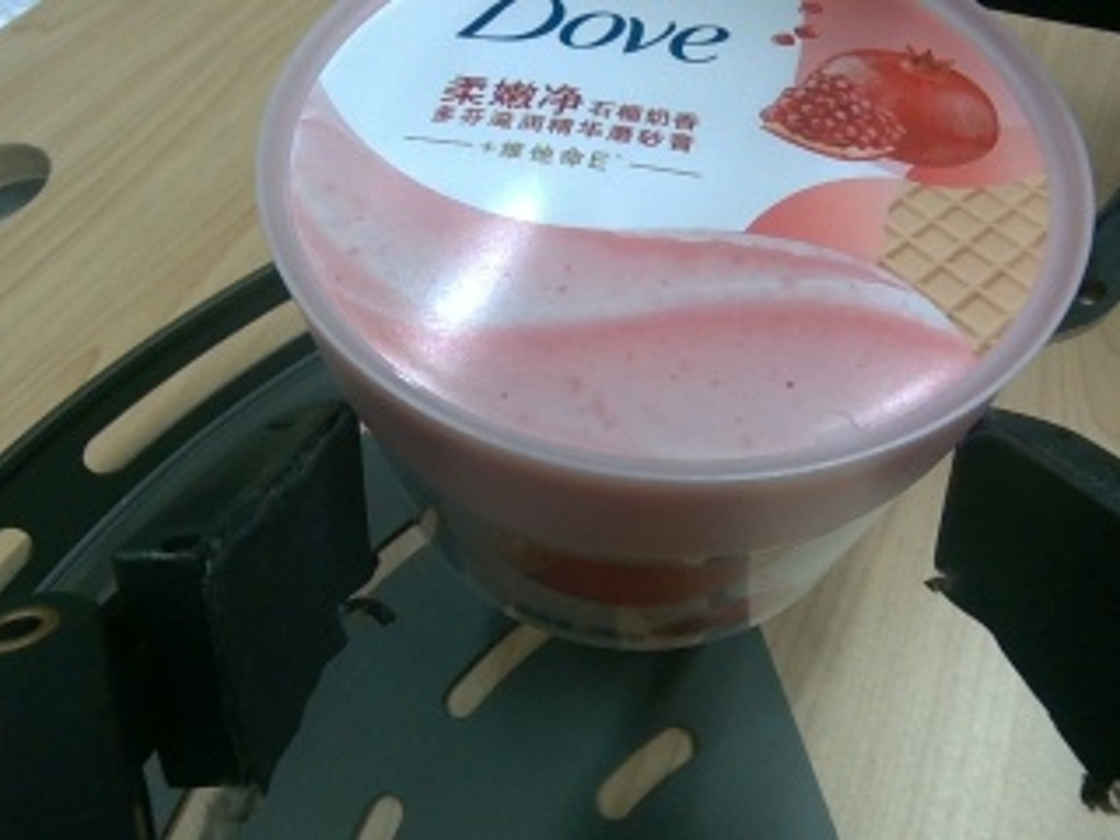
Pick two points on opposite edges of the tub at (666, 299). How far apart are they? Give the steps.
Real span ≈ 6.6 cm
Opposite edges: (313, 325), (1055, 325)
Apparent span = 1055 - 313 = 742 px
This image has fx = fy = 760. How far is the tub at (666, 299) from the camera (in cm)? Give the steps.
Depth = focal length × real span / apparent span = 760 × 6.6 / 742 = 6.8 cm
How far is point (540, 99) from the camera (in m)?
0.077
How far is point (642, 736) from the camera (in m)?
0.168
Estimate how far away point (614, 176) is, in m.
0.073
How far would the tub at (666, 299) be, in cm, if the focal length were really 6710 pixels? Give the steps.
Depth = focal length × real span / apparent span = 6710 × 6.6 / 742 = 59.7 cm
